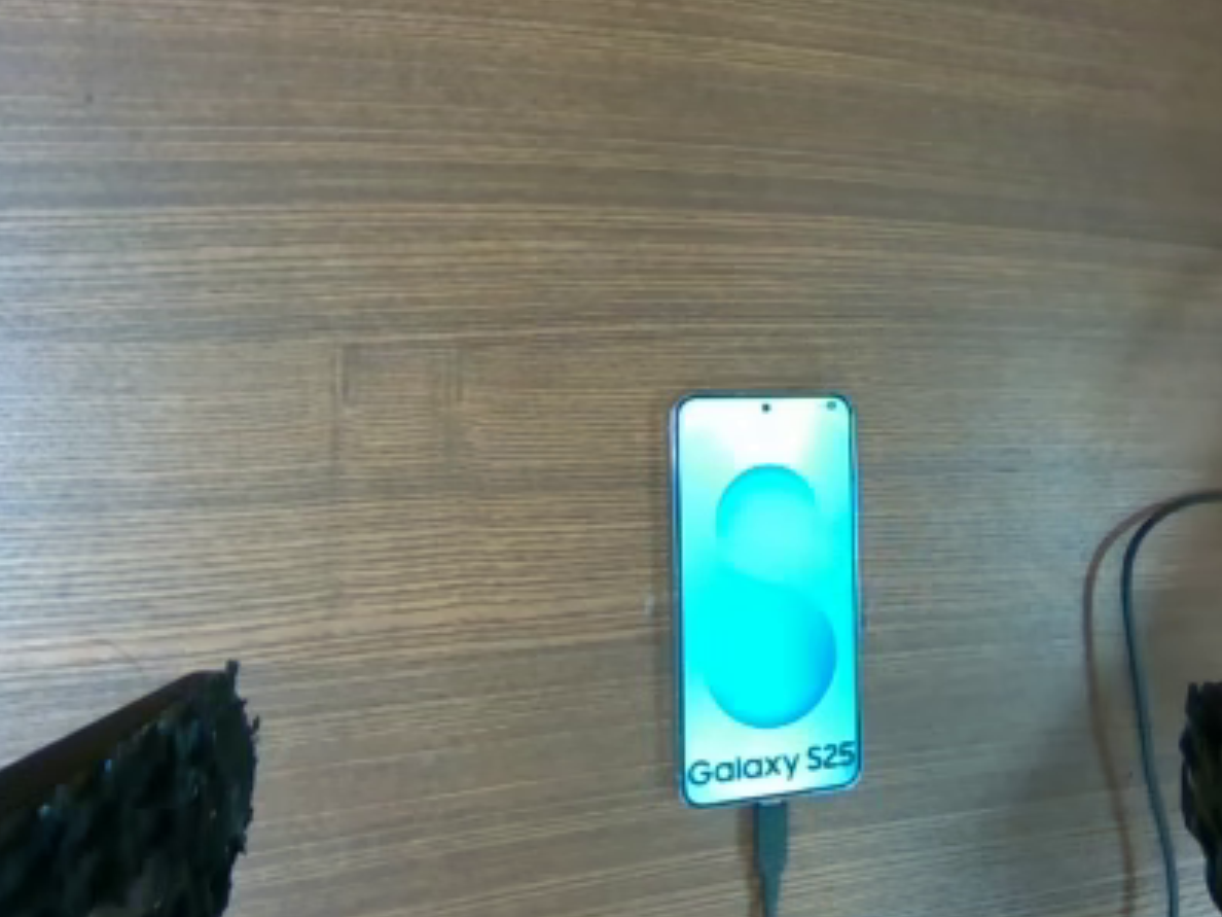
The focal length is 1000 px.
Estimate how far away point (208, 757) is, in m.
0.089
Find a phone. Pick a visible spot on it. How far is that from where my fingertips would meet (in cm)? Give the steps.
Where the fingertips would meet: pixel (726, 734), depth ~ 9.5 cm
Phone: pixel (766, 443), depth ~ 36.7 cm
Ahead = object depth - fingertip depth = 36.7 - 9.5 = 27.2 cm
Right of the fingertips ~ 1.2 cm
Down from the fingertips ~ -1.1 cm
Straight-line distance = sqrt(ahead**2 + right**2 + down**2) = sqrt(27.2**2 + 1.2**2 + (-1.1)**2) = 27.2 cm
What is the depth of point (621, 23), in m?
0.368
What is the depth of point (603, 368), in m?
0.357
